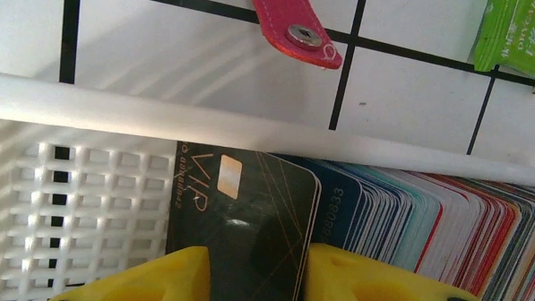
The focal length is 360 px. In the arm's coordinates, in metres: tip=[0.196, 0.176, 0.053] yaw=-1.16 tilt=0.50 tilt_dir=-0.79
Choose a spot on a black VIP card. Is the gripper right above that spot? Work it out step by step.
Black VIP card: at (243, 204)
Spot straight below the gripper: (255, 263)
Gap right in the image: about 0.000 m
Gap up in the image: about 0.014 m
Image right, in the arm's axes = (cos(yaw), sin(yaw)) = (cos(-1.16), sin(-1.16)) = (0.399, -0.917)
Image up, in the arm's axes = (-sin(yaw), cos(yaw)) = (0.917, 0.399)
Move = gap right * image right + gap up * image up = 0.000 * (0.399, -0.917) + 0.014 * (0.917, 0.399) = (0.013, 0.006) m
Target = tip + move = (0.196, 0.176) + (0.013, 0.006) = (0.209, 0.182) m
Distance to move = sqrt(0.013^2 + 0.006^2) = 0.014 m
Lined up (within 0.02 m)? 0.014 < 0.02, so yes
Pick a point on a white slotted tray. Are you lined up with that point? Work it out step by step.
White slotted tray: at (54, 222)
Spot straight below the gripper: (255, 263)
Gap right in the image: about -0.048 m
Gap up in the image: about 0.002 m
Image right, in the arm's axes = (cos(yaw), sin(yaw)) = (cos(-1.16), sin(-1.16)) = (0.399, -0.917)
Image up, in the arm's axes = (-sin(yaw), cos(yaw)) = (0.917, 0.399)
Move = gap right * image right + gap up * image up = -0.048 * (0.399, -0.917) + 0.002 * (0.917, 0.399) = (-0.017, 0.045) m
Target = tip + move = (0.196, 0.176) + (-0.017, 0.045) = (0.179, 0.221) m
Distance to move = sqrt((-0.017)^2 + 0.045^2) = 0.048 m
Lined up (within 0.02 m)? 0.048 >= 0.02, so no
